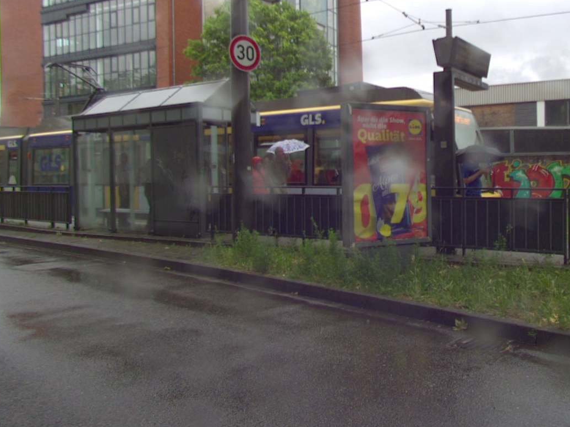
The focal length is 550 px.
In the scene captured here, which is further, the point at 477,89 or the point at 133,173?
the point at 133,173

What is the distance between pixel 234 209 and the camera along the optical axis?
10.3 metres

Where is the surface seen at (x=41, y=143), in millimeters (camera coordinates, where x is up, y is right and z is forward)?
(2329, -8053, 19636)

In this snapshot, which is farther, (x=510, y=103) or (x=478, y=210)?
(x=510, y=103)

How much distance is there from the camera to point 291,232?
9502 millimetres

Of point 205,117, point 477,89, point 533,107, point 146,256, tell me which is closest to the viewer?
point 477,89

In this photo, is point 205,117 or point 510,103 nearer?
point 205,117

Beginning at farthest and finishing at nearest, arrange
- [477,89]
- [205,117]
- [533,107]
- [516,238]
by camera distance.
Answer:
[533,107] → [205,117] → [477,89] → [516,238]

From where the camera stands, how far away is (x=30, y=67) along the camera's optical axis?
46.9m

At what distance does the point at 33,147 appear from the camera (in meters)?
19.9

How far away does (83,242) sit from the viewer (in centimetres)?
1246

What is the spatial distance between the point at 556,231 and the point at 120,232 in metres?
9.45

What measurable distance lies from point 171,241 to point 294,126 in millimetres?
3723

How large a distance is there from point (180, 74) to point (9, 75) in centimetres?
1776

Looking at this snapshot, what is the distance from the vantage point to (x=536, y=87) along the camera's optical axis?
2141cm

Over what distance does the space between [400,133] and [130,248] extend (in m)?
6.15

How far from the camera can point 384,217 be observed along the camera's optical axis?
7.27 meters

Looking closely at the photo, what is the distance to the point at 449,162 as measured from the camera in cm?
774

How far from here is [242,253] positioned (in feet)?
29.6

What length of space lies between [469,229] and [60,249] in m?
8.66

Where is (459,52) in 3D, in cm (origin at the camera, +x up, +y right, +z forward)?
(233, 259, 777)

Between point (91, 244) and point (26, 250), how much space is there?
2110 mm

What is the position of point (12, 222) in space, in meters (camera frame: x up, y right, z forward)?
(-0.19, -7.54, 16.74)
